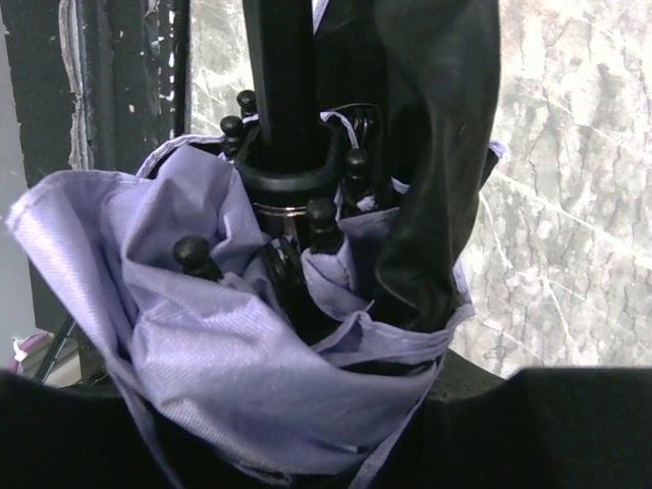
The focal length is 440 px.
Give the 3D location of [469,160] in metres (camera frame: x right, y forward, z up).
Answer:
(0.023, 0.072, 0.014)

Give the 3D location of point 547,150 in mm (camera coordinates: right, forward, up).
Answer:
(110, 215, 47)

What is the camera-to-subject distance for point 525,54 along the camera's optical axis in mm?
205

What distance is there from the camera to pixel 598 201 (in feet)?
0.71

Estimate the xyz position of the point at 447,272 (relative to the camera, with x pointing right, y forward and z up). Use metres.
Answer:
(0.020, 0.074, -0.005)

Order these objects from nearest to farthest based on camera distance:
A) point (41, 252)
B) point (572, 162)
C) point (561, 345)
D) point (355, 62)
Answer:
point (41, 252), point (355, 62), point (572, 162), point (561, 345)

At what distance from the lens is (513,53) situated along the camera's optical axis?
20.6 cm

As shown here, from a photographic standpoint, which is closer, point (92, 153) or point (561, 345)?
point (561, 345)

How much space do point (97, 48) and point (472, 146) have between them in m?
0.27

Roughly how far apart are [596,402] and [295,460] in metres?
0.04

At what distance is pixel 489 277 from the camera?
24.4cm

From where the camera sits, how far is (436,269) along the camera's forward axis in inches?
2.88

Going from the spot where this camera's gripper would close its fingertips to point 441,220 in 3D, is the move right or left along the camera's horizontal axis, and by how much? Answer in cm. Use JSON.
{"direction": "right", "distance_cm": 2.1}

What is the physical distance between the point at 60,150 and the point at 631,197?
0.33 meters

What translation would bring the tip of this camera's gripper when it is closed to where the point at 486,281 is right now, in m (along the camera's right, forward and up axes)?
(0.092, 0.095, -0.003)

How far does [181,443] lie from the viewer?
0.207 ft

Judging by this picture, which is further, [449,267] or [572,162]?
[572,162]

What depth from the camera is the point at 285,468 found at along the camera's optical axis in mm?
63

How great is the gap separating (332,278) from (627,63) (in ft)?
0.67

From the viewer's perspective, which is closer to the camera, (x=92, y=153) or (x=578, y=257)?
(x=578, y=257)

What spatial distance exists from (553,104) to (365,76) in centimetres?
16.7

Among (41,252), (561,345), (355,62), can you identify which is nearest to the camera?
(41,252)

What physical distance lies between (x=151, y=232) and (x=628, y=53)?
0.22 m

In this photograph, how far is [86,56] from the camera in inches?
10.41

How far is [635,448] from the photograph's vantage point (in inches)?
1.18

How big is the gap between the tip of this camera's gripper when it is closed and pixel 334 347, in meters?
0.08

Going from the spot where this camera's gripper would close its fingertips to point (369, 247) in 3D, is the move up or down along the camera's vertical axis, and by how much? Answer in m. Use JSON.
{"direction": "up", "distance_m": 0.018}
